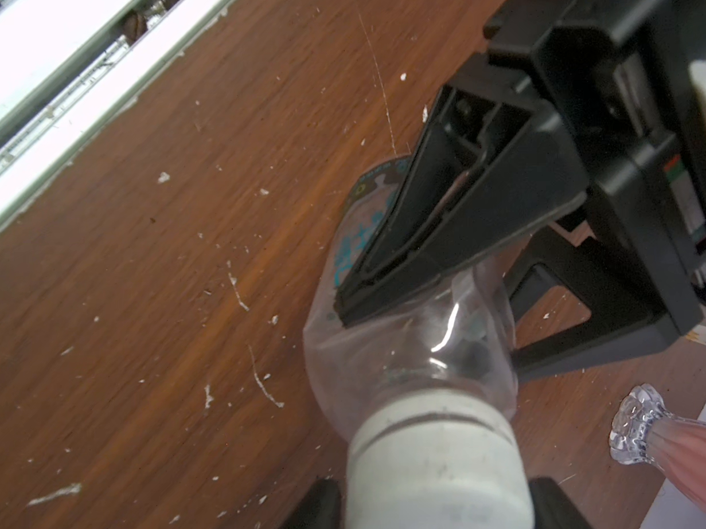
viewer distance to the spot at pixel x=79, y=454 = 0.198 m
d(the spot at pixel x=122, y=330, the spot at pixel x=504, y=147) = 0.184 m
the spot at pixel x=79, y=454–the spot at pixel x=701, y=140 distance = 0.261 m
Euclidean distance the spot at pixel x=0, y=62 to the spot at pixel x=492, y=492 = 0.213 m
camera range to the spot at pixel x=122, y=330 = 0.196 m
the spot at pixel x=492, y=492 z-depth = 0.072 m
